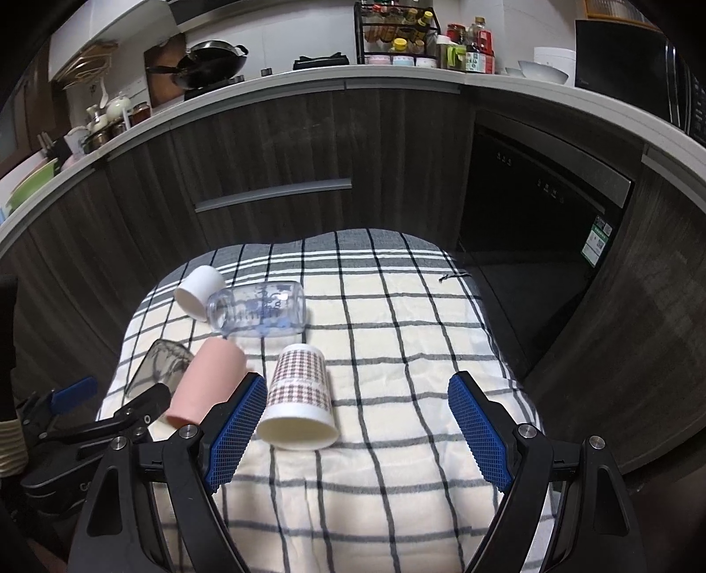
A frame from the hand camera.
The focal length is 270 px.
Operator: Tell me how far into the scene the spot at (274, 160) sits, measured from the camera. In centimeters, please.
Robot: 77.5
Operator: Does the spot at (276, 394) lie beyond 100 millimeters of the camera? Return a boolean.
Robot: true
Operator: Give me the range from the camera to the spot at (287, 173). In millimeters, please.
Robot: 817
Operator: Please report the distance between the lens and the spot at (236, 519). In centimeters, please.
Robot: 18.2
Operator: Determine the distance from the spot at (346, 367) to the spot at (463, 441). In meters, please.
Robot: 0.157
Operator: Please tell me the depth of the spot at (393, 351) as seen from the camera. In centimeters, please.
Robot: 32.2
